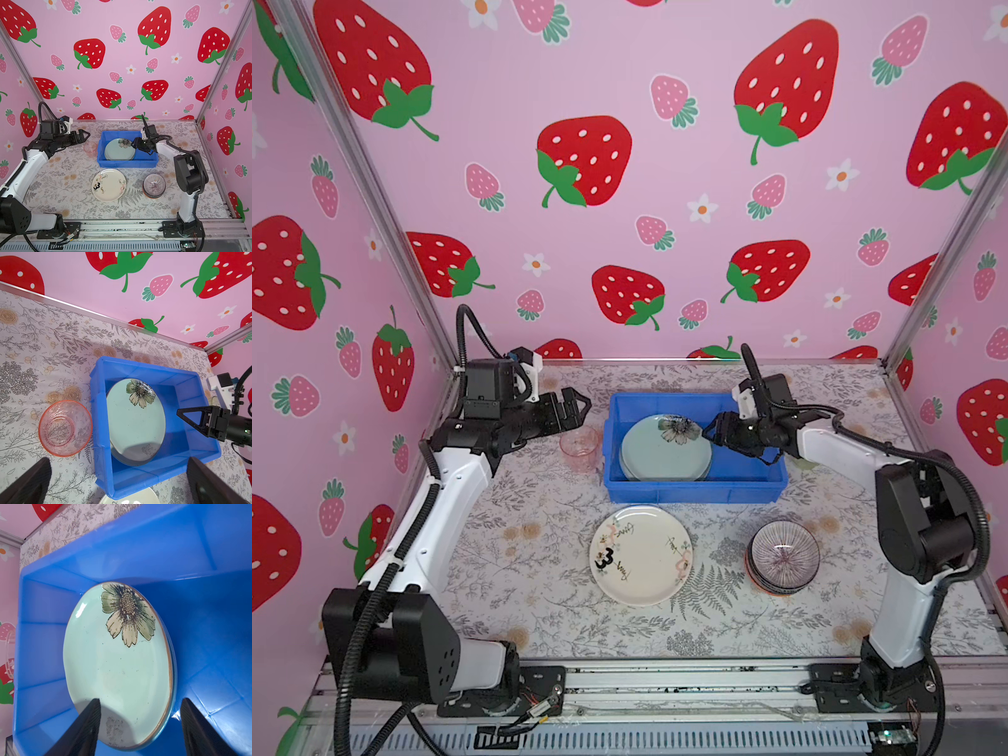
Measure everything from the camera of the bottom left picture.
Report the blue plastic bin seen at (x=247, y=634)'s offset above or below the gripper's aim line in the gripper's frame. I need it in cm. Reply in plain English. 2.5 centimeters up in the tool frame.
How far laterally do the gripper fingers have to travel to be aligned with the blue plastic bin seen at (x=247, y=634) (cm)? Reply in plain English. I'd say 9.7 centimeters to the right.
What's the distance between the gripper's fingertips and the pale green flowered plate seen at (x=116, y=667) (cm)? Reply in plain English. Close to 10.0 centimeters.
